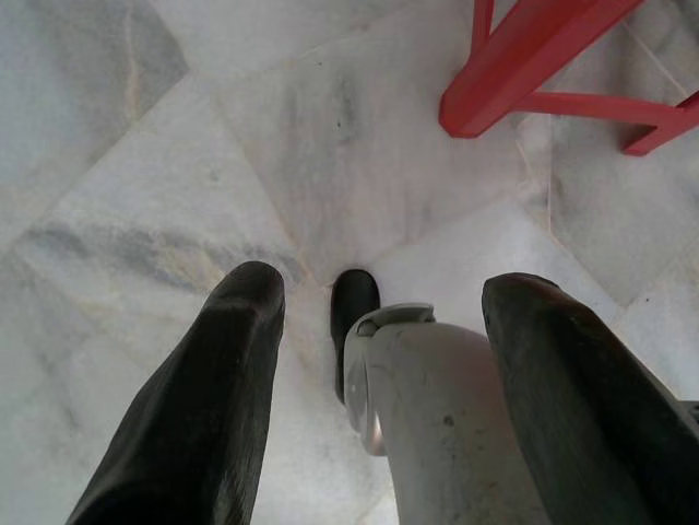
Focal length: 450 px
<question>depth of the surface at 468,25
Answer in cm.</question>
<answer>65.7</answer>
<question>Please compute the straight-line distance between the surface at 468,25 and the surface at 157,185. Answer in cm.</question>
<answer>51.2</answer>
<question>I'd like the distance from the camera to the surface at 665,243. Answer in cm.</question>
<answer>68.3</answer>
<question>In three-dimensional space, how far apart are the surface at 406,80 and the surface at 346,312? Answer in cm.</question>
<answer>34.9</answer>
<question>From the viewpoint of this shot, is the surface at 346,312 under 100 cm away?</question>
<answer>yep</answer>
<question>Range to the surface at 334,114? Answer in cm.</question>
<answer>64.6</answer>
